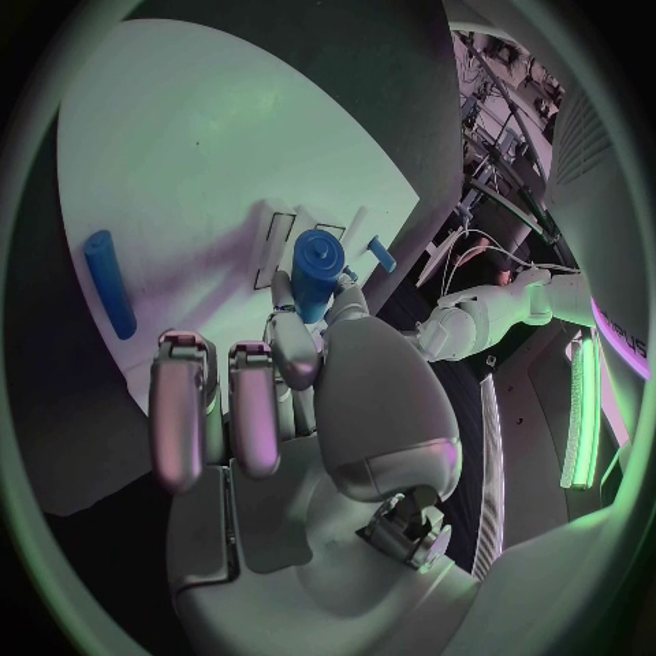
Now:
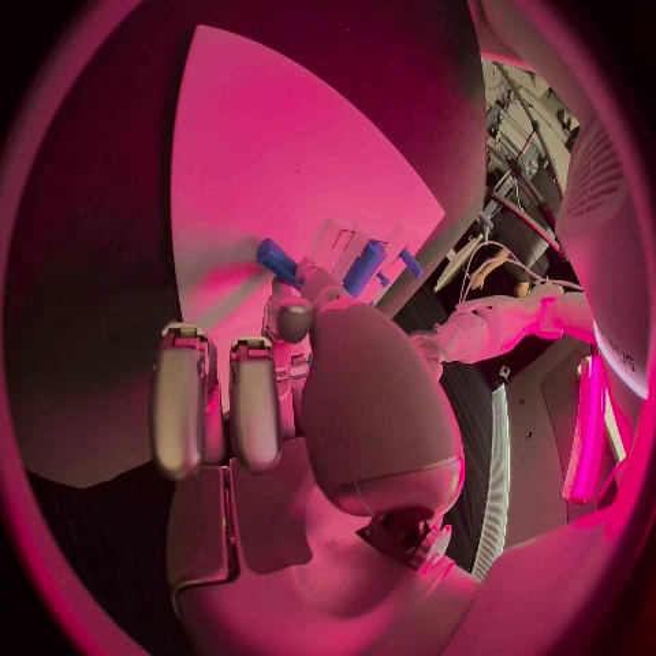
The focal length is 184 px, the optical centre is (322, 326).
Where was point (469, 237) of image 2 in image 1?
[448, 230]
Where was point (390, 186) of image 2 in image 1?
[342, 158]
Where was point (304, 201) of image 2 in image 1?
[218, 182]
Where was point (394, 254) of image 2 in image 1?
[360, 245]
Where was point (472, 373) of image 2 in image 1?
[460, 368]
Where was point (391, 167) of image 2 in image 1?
[340, 133]
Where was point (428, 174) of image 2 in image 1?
[393, 147]
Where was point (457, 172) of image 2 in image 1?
[429, 150]
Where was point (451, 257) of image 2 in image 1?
[432, 251]
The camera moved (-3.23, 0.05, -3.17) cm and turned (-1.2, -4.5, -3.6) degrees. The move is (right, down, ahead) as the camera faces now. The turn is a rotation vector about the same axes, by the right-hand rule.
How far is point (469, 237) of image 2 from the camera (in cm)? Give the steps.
In image 1: (448, 230)
Lens distortion: too large to triangulate
Depth by eye ≈ 123.1 cm
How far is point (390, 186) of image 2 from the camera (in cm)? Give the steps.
In image 1: (342, 158)
Lens distortion: too large to triangulate
Depth by eye ≈ 14.8 cm
